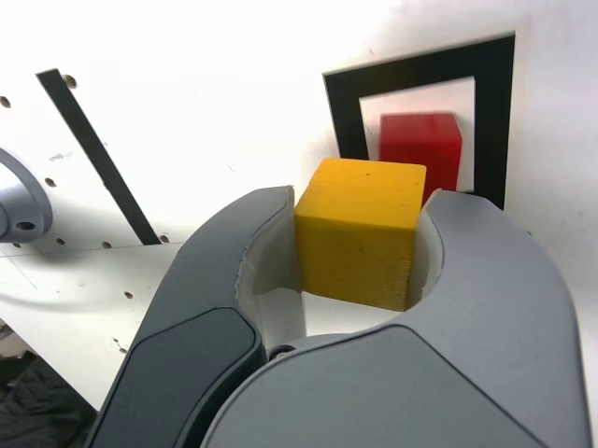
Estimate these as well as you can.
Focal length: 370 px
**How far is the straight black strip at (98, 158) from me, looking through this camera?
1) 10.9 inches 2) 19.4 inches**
1

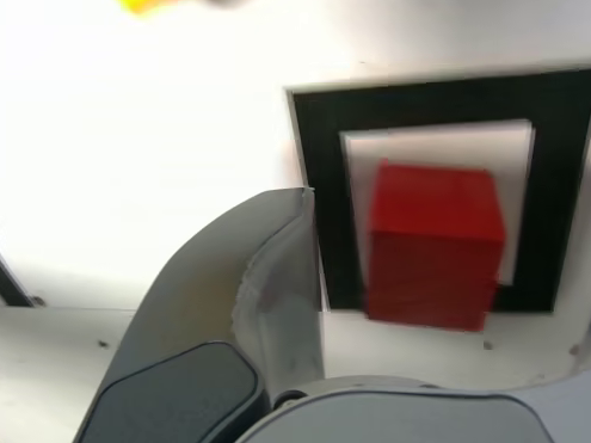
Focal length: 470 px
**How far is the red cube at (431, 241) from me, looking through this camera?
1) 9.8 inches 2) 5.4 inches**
2

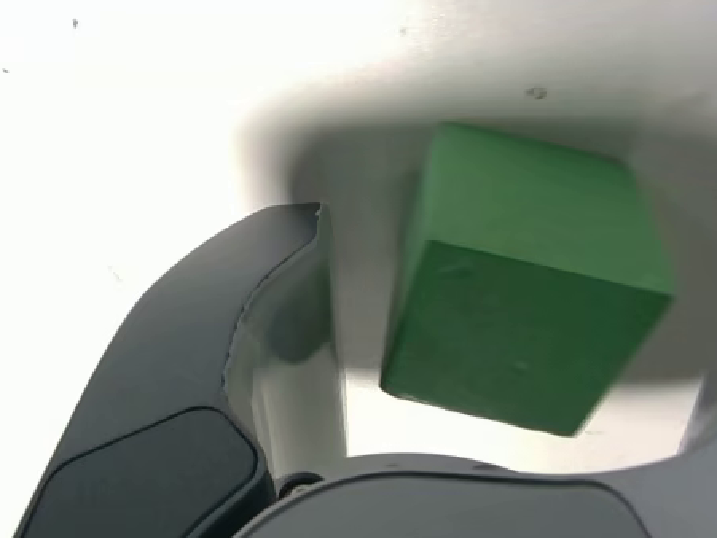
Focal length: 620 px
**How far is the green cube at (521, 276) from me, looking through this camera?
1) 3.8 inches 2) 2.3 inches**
1

